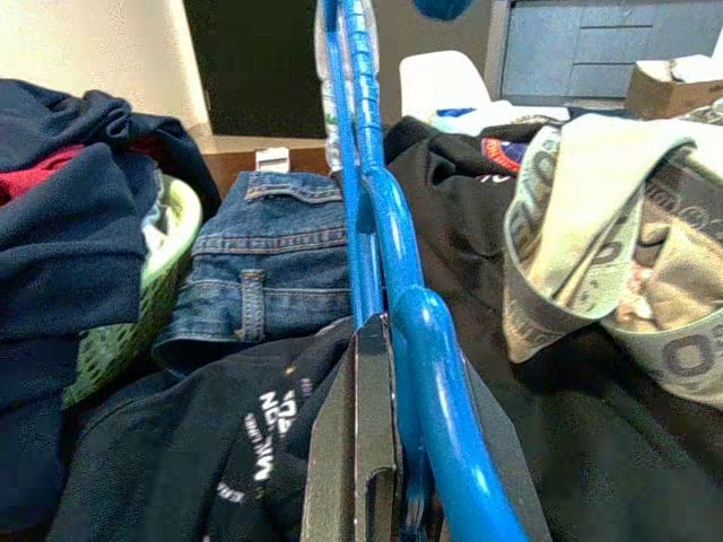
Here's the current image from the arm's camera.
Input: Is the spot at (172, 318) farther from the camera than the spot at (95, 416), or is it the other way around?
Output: the spot at (172, 318)
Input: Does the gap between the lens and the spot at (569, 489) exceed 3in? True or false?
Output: true
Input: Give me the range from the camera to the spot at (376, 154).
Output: 4.0in
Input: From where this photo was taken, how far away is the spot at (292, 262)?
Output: 11.7in
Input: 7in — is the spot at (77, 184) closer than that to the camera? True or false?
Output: false
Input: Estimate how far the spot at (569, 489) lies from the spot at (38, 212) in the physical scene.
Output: 10.2in
